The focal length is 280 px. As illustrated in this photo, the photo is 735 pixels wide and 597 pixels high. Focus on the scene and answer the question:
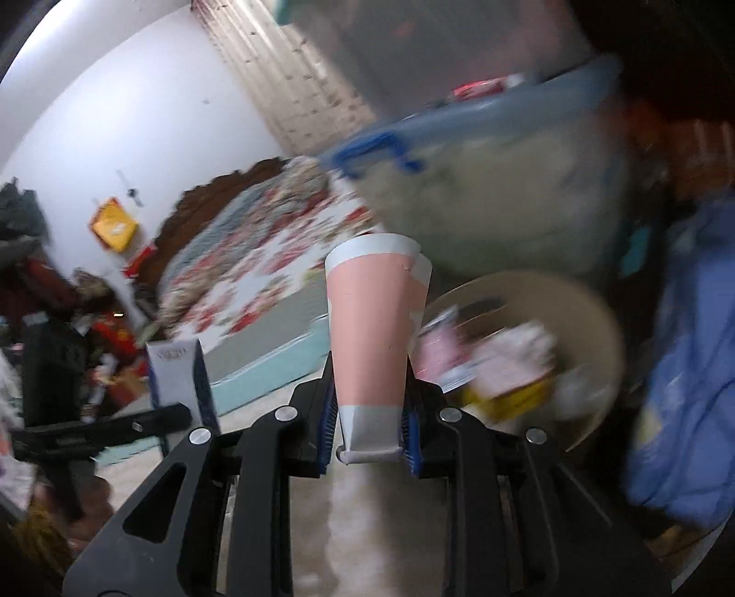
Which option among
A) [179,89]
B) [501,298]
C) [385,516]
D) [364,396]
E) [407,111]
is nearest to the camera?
[364,396]

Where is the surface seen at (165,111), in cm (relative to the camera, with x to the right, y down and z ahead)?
(-175.4, -160.1, 159.2)

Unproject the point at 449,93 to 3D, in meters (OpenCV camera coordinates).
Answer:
(0.103, -0.249, 0.274)

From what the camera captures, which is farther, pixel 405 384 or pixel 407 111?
pixel 407 111

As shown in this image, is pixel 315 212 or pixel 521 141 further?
pixel 315 212

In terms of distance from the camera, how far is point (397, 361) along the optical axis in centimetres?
9.1

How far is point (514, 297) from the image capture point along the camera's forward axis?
0.963 ft

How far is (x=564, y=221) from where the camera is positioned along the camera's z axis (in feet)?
0.751

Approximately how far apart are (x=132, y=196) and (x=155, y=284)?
0.806 meters

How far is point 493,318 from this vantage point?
0.317 meters

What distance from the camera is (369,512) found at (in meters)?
0.154

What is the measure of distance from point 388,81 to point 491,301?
1.095ft

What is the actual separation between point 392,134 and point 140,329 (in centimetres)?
250.7

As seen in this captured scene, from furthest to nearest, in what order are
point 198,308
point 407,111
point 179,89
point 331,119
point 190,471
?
point 179,89 > point 331,119 > point 198,308 > point 407,111 > point 190,471

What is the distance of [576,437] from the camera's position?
0.142 meters

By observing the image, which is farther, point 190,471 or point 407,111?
point 407,111

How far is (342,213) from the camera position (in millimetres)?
1037

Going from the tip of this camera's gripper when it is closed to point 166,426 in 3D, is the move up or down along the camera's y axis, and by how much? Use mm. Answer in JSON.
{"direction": "down", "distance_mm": 46}

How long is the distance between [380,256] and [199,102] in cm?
277.3

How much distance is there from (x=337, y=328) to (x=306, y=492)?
0.615 feet

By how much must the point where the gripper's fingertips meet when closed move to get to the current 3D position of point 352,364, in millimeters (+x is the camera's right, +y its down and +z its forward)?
(-6, -14, -40)

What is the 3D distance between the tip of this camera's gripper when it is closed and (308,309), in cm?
33.3

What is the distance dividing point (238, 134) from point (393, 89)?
233.7 centimetres

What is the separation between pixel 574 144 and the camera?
0.573 feet

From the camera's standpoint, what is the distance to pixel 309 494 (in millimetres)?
191

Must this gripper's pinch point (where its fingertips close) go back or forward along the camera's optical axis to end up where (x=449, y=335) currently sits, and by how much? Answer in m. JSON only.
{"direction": "forward", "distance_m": 0.134}

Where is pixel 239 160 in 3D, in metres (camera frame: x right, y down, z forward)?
(-1.116, -1.183, 2.097)
